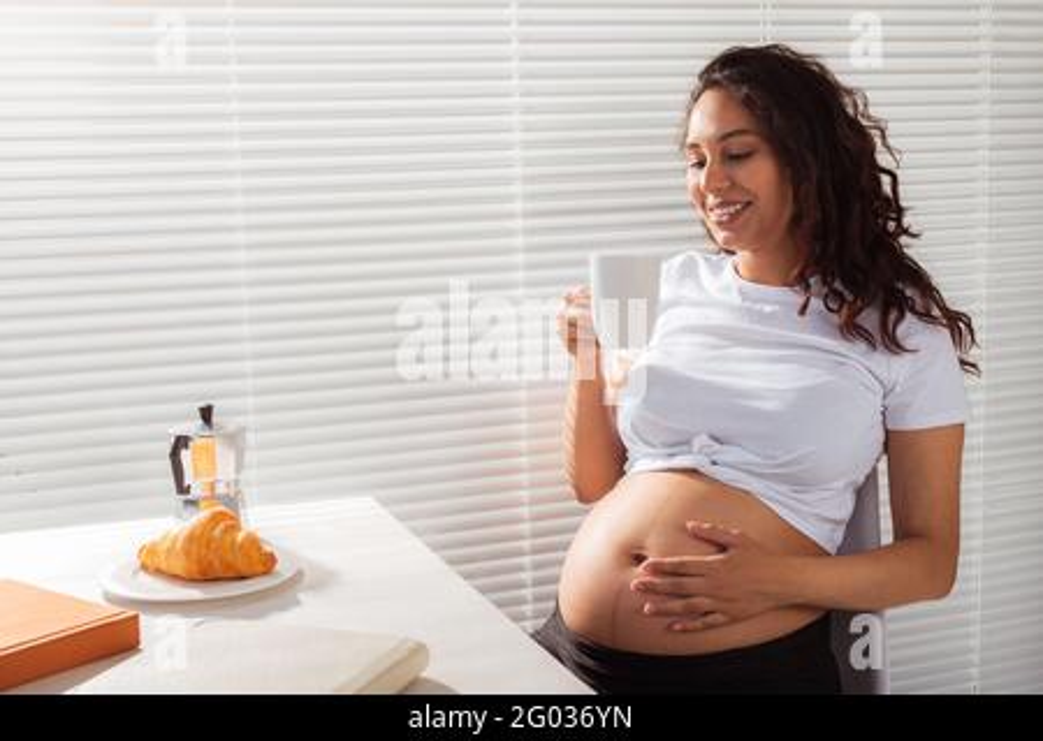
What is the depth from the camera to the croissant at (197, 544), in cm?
133.7
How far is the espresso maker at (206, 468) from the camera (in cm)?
158.7
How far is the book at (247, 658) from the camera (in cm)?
104.8
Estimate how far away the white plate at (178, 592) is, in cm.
132.0
